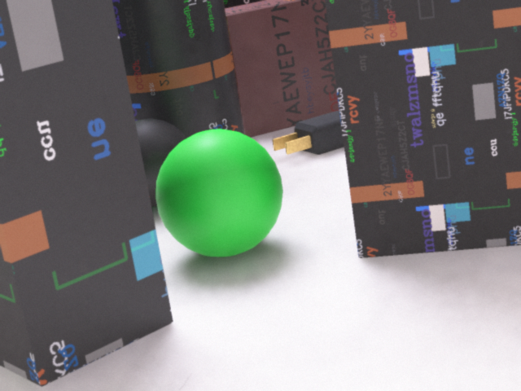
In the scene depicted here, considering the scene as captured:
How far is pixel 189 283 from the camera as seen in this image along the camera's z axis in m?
0.40

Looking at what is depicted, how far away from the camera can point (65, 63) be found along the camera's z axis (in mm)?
324

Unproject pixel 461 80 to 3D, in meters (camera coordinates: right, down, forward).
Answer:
(0.073, -0.042, 0.371)

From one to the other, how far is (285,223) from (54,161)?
149mm

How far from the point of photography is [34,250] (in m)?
0.33

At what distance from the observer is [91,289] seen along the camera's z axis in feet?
1.12

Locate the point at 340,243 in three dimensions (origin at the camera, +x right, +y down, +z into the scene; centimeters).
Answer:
(3.3, 2.0, 41.8)

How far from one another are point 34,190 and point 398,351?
4.91 inches

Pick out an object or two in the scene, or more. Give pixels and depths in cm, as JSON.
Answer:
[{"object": "charger", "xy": [313, 135], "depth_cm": 54.5}, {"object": "ball", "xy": [219, 193], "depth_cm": 39.5}]

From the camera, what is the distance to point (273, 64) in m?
0.60

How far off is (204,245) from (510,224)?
118 millimetres

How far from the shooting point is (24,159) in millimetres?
319

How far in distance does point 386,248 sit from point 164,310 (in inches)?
3.59

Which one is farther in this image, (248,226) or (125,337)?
(248,226)

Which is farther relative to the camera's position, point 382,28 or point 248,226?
point 248,226

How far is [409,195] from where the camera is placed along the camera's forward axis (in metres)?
0.39

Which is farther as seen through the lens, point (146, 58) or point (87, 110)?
point (146, 58)

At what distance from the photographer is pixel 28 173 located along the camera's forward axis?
32.0 centimetres
